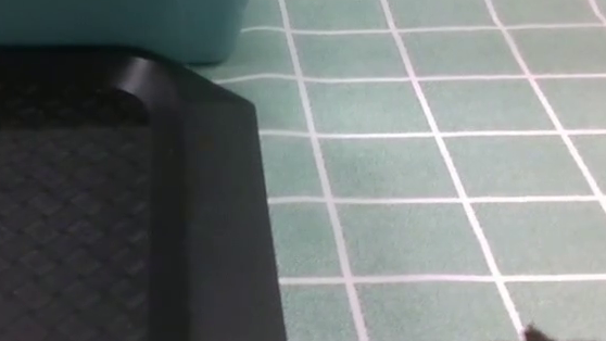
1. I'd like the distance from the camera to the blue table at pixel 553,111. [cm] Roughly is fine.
41 centimeters.
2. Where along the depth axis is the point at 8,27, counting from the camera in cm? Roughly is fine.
39 centimeters.
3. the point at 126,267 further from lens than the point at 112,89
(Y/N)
N.
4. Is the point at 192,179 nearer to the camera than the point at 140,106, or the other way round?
The point at 192,179 is closer.
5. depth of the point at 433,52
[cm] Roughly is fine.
Approximately 44 centimeters.
